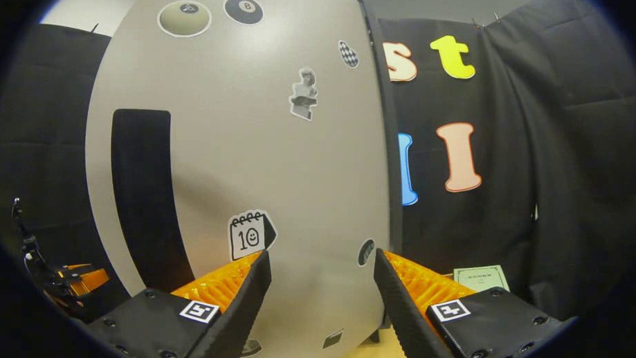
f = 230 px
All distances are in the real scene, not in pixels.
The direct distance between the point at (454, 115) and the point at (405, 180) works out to 0.338 metres.
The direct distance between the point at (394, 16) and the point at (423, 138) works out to 0.672 metres.
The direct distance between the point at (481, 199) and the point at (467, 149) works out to 0.221 metres.
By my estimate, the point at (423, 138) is 0.698 metres from the camera.
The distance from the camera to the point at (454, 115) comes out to 0.673 metres.
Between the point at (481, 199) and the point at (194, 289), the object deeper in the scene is the point at (481, 199).
